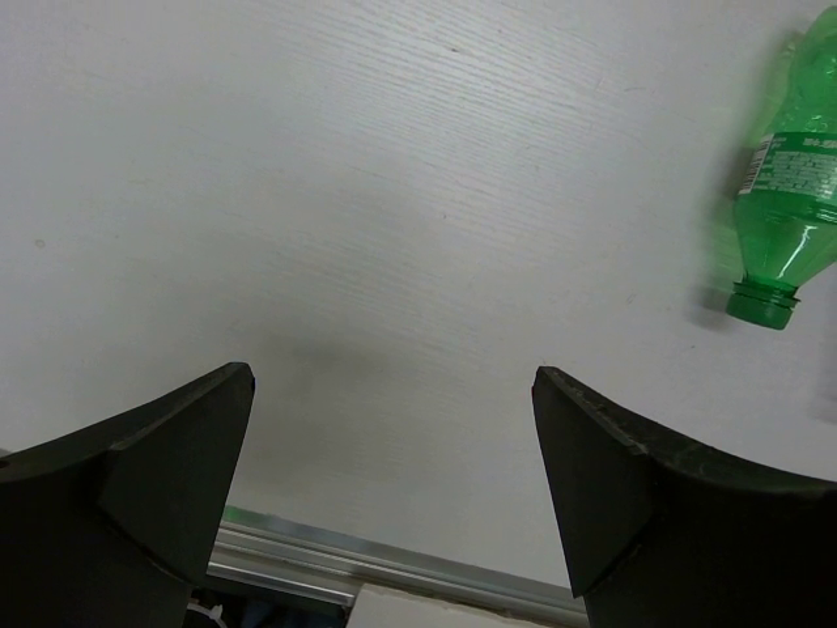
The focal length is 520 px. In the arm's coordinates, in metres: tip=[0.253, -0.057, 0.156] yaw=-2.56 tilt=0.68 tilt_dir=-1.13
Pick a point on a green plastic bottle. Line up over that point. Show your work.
Green plastic bottle: at (786, 206)
Spot straight below the gripper: (372, 293)
Offset right in the picture: about 0.203 m
Offset up in the picture: about 0.048 m
Picture right, in the arm's axes = (cos(yaw), sin(yaw)) = (cos(-2.56), sin(-2.56)) = (-0.836, -0.549)
Picture up, in the arm's axes = (-sin(yaw), cos(yaw)) = (0.549, -0.836)
Move = offset right * picture right + offset up * picture up = 0.203 * (-0.836, -0.549) + 0.048 * (0.549, -0.836) = (-0.143, -0.152) m
Goal = tip + move = (0.253, -0.057) + (-0.143, -0.152) = (0.110, -0.209) m
Length of the move = sqrt((-0.143)^2 + (-0.152)^2) = 0.209 m
Already lined up (within 0.02 m)? 0.209 >= 0.02, so no
